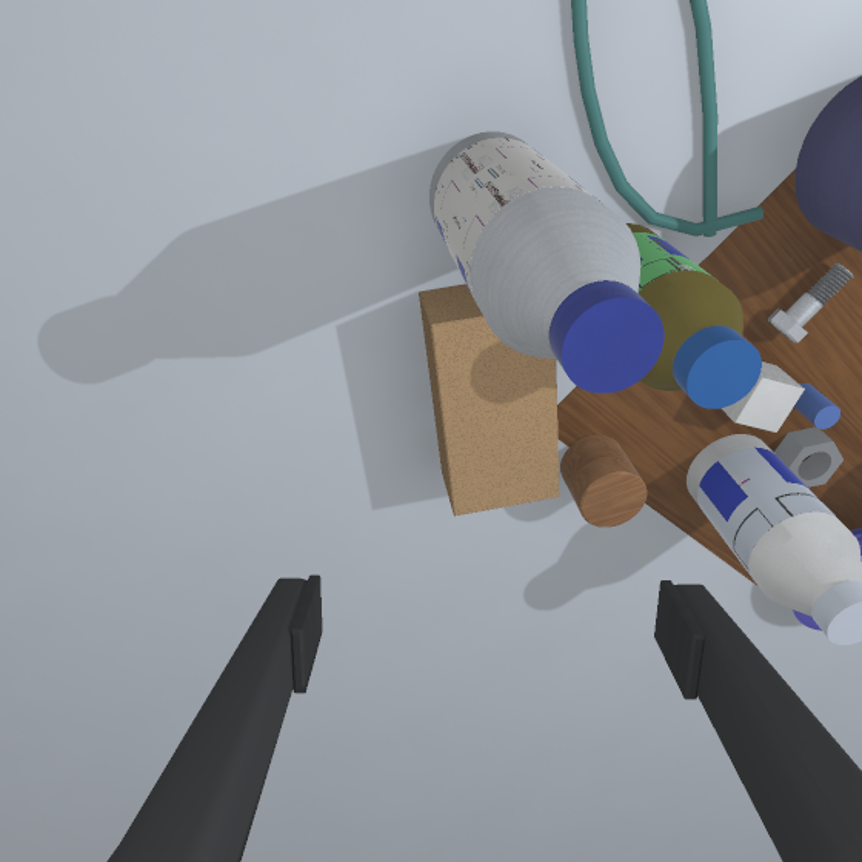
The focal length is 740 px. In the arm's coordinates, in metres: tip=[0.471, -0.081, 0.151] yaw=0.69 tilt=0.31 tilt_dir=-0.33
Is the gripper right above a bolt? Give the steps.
Bolt: at (810, 304)
Where the gripper would land: (375, 221)
Error right in the image ≈ 0.227 m
Error up in the image ≈ -0.049 m
Image right, in the arm's axes = (cos(yaw), sin(yaw)) = (cos(0.69), sin(0.69)) = (0.771, 0.637)
Image up, in the arm's axes = (-sin(yaw), cos(yaw)) = (-0.637, 0.771)
Move = error right × image right + error up × image up = 0.227 × (0.771, 0.637) + (-0.049) × (-0.637, 0.771) = (0.206, 0.107) m
New position = tip + move = (0.471, -0.081) + (0.206, 0.107) = (0.677, 0.026) m
Length of the move = √(0.206² + 0.107²) = 0.232 m
Lined up (within 0.02 m)? 0.232 ≥ 0.02, so no
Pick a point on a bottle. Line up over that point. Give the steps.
Bottle: at (545, 262)
Where the gripper would land: (375, 221)
Error right in the image ≈ 0.042 m
Error up in the image ≈ 0.025 m (measured parallel to the ground, though from here the point appears below the landing spot)
Image right, in the arm's axes = (cos(yaw), sin(yaw)) = (cos(0.69), sin(0.69)) = (0.771, 0.637)
Image up, in the arm's axes = (-sin(yaw), cos(yaw)) = (-0.637, 0.771)
Move = error right × image right + error up × image up = 0.042 × (0.771, 0.637) + 0.025 × (-0.637, 0.771) = (0.016, 0.046) m
New position = tip + move = (0.471, -0.081) + (0.016, 0.046) = (0.487, -0.035) m
Length of the move = √(0.016² + 0.046²) = 0.049 m
Already lined up (within 0.02 m)? 0.049 ≥ 0.02, so no
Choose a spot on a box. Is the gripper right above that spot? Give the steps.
Box: at (488, 408)
Where the gripper would land: (375, 221)
Error right in the image ≈ 0.049 m
Error up in the image ≈ -0.082 m
Image right, in the arm's axes = (cos(yaw), sin(yaw)) = (cos(0.69), sin(0.69)) = (0.771, 0.637)
Image up, in the arm's axes = (-sin(yaw), cos(yaw)) = (-0.637, 0.771)
Move = error right × image right + error up × image up = 0.049 × (0.771, 0.637) + (-0.082) × (-0.637, 0.771) = (0.090, -0.032) m
New position = tip + move = (0.471, -0.081) + (0.090, -0.032) = (0.561, -0.113) m
Length of the move = √(0.090² + (-0.032)²) = 0.096 m
Lined up (within 0.02 m)? 0.096 ≥ 0.02, so no
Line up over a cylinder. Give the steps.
Cylinder: at (602, 481)
Where the gripper would land: (375, 221)
Error right in the image ≈ 0.115 m
Error up in the image ≈ -0.134 m
Image right, in the arm's axes = (cos(yaw), sin(yaw)) = (cos(0.69), sin(0.69)) = (0.771, 0.637)
Image up, in the arm's axes = (-sin(yaw), cos(yaw)) = (-0.637, 0.771)
Move = error right × image right + error up × image up = 0.115 × (0.771, 0.637) + (-0.134) × (-0.637, 0.771) = (0.174, -0.030) m
New position = tip + move = (0.471, -0.081) + (0.174, -0.030) = (0.645, -0.111) m
Length of the move = √(0.174² + (-0.030)²) = 0.177 m
Already lined up (within 0.02 m)? 0.177 ≥ 0.02, so no
